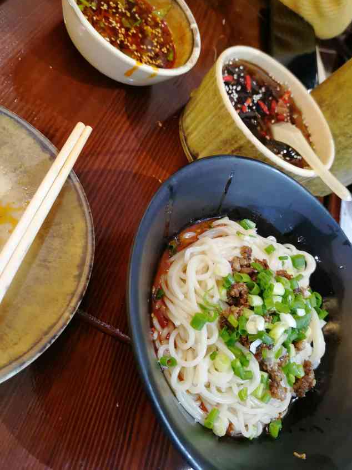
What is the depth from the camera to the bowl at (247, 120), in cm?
34.8
